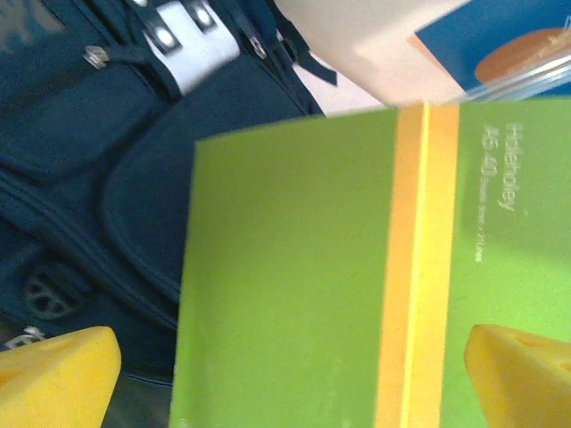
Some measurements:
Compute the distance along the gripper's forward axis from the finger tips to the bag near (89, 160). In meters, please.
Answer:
0.133
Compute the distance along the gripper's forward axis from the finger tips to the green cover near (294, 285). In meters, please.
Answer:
0.051
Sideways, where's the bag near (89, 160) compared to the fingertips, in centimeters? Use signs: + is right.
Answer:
-12.1
